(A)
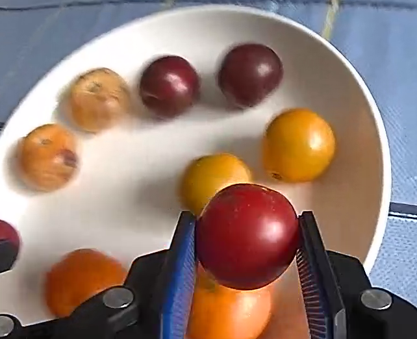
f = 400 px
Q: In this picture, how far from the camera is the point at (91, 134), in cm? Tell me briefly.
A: Maybe 27.9 cm.
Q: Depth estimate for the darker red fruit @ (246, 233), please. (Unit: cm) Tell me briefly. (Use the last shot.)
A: Its depth is about 10.7 cm.
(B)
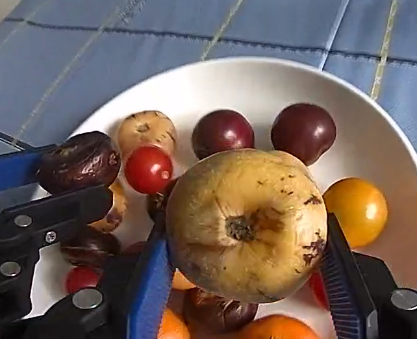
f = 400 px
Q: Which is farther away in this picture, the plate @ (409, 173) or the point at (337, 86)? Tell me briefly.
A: It's the point at (337, 86).
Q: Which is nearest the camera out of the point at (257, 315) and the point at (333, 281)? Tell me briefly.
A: The nearer one is the point at (333, 281).
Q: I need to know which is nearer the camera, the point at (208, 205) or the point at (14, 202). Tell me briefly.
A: The point at (208, 205) is closer.
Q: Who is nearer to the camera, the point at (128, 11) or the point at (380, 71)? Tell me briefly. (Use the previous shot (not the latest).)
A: Pretty sure it's the point at (380, 71).
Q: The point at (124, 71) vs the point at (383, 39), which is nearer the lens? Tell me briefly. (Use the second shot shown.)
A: The point at (383, 39), I think.
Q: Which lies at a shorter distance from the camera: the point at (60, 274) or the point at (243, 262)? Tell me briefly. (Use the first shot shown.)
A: The point at (243, 262) is closest.
